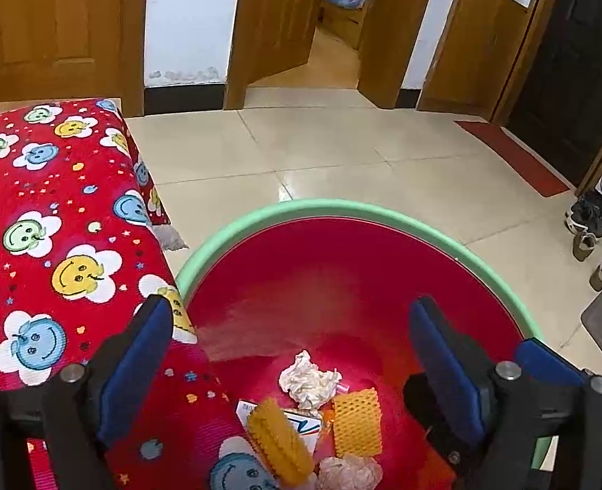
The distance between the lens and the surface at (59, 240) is 16.4 cm.
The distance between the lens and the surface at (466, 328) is 26.2 cm.
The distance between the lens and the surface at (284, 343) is 38.1 cm.
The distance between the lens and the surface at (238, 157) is 123.1 cm.
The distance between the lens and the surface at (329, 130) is 151.2 cm.
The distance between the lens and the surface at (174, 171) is 110.6 cm.
